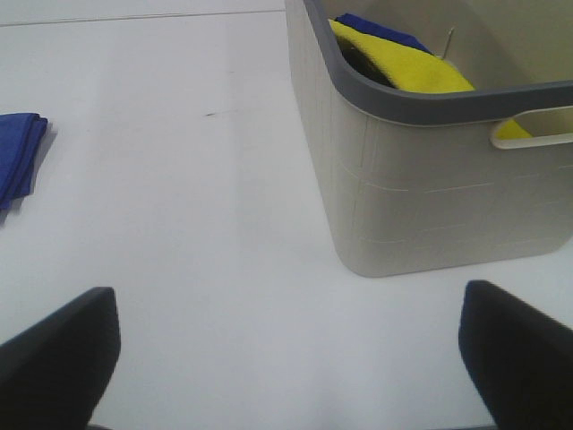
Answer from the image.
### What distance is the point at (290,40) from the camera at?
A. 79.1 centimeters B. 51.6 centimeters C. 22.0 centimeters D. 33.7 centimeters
B. 51.6 centimeters

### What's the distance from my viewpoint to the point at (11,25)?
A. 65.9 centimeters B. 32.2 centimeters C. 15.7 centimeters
A. 65.9 centimeters

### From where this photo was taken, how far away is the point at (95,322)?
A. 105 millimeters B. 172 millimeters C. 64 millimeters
A. 105 millimeters

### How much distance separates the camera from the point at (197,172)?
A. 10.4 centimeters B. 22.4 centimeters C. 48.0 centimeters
C. 48.0 centimeters

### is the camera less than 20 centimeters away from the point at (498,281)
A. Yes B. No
B. No

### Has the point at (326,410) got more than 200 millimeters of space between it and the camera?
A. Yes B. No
A. Yes

